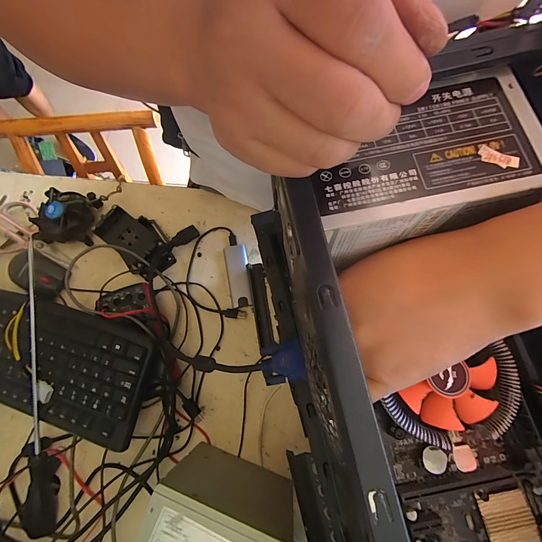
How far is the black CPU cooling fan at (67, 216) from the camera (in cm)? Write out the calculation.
Opposite edges: (29, 218), (96, 218)
Real size ≈ 11.6 cm
Size in the image = 96 − 29 = 67 px
Focal length ≈ 300 px
Distance = focal length × real size ÷ size in the image = 300 × 11.6 ÷ 67 = 51.9 cm
